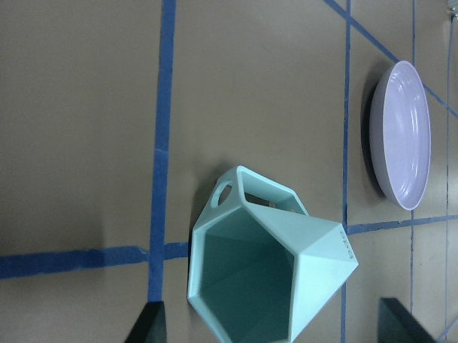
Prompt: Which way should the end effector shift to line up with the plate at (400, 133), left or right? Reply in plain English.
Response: Looks like right.

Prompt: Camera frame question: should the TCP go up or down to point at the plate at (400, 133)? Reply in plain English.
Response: Needs to go up.

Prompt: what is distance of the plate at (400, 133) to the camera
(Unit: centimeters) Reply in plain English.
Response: Roughly 50.3 cm from the viewpoint.

